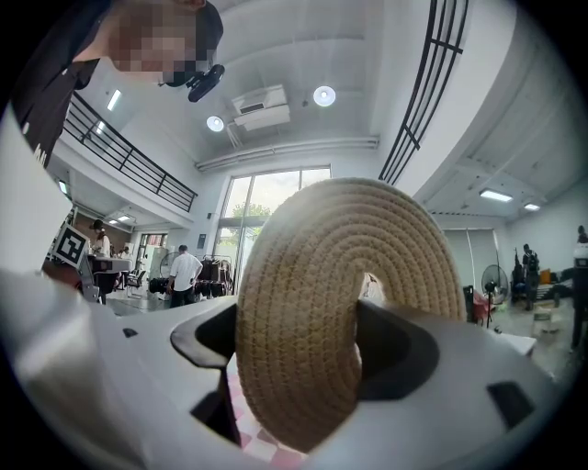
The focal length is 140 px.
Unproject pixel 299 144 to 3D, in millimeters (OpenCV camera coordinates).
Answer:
(24, -2487, 3577)

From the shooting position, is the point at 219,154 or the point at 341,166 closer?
the point at 341,166

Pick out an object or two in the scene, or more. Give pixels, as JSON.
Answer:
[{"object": "lid", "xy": [313, 303]}]

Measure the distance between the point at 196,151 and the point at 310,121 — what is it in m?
4.203

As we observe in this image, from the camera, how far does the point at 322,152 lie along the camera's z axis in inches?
150.93

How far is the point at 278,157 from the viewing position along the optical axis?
161.36 inches

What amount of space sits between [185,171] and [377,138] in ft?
20.472

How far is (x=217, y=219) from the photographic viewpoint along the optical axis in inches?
158.43

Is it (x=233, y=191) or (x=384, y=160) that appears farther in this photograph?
(x=233, y=191)

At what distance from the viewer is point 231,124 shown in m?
3.326

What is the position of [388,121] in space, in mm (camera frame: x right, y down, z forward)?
(2073, -2567, 2382)

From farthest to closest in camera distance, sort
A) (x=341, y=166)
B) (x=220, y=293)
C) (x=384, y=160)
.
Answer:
(x=341, y=166), (x=384, y=160), (x=220, y=293)

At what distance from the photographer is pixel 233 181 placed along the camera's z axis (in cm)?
466.2

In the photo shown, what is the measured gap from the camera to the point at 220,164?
421.6cm

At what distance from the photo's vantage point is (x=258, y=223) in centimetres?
377.2

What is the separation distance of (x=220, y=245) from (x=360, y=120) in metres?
5.939

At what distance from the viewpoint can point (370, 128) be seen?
9.733 ft

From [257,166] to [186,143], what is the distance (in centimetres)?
280.0
